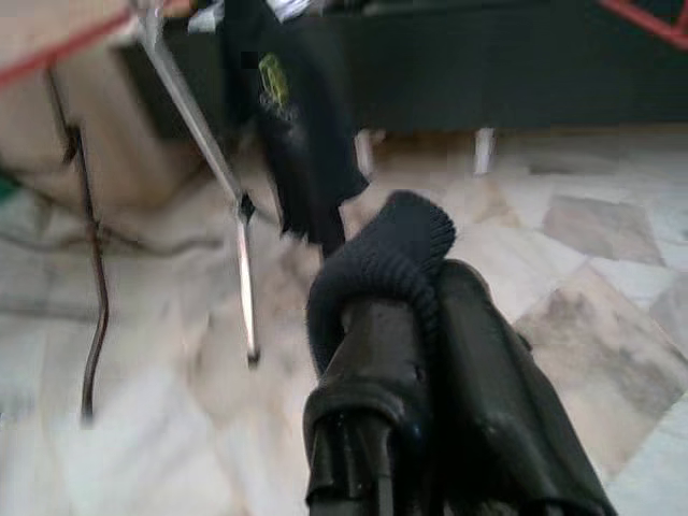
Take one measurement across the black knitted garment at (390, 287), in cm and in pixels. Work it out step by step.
Real span ≈ 2.1 cm
Opposite edges: (318, 274), (435, 296)
Span in the image = √((435 − 318)² + (296 − 274)²) = 119 px
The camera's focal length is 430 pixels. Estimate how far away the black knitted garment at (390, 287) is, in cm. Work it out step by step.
Distance from the camera = focal length × real span / span in the image = 430 × 2.1 / 119 = 7.6 cm
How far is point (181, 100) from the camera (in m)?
0.793
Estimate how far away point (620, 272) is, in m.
1.045
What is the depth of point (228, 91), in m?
0.861
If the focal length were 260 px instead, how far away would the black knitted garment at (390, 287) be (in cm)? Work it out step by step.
Distance from the camera = focal length × real span / span in the image = 260 × 2.1 / 119 = 4.6 cm
